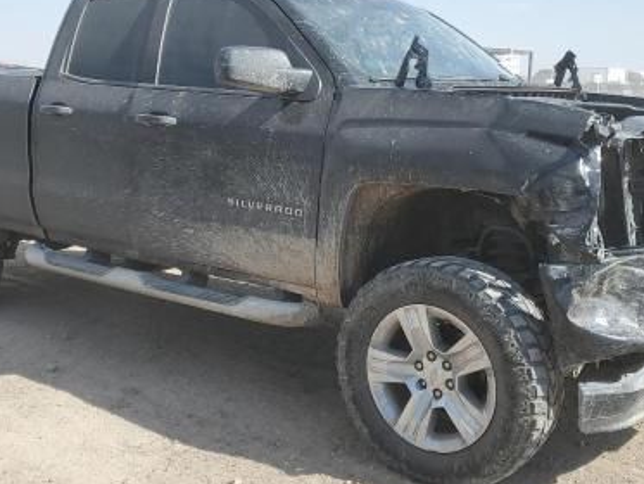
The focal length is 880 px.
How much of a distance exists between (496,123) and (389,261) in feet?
3.10

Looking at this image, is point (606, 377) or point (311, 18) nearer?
point (606, 377)

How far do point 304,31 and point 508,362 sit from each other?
1.79 meters

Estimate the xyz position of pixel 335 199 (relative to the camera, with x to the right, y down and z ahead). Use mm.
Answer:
(59, -180, 3753)

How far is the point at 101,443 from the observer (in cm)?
388

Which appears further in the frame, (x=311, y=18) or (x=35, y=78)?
(x=35, y=78)

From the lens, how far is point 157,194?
441cm

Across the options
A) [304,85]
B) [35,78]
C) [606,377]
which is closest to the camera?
[606,377]

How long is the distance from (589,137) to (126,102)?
2.45 metres

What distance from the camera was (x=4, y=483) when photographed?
11.5 feet

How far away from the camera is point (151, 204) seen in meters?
4.45

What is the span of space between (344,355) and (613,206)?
1234 mm

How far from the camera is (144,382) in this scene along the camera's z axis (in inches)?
182

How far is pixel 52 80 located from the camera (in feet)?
16.5

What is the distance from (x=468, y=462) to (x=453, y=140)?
123cm

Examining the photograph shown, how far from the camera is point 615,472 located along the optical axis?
11.9 feet

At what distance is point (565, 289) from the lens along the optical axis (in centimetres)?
312

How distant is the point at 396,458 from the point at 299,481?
40 cm

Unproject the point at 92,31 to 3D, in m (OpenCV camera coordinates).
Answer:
(-1.30, -1.19, 5.00)

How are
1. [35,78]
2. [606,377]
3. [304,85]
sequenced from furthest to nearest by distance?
[35,78], [304,85], [606,377]

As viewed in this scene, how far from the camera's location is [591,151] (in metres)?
3.14

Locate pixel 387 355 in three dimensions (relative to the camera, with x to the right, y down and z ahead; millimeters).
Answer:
(265, 455, 3573)

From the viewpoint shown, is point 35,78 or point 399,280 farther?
point 35,78
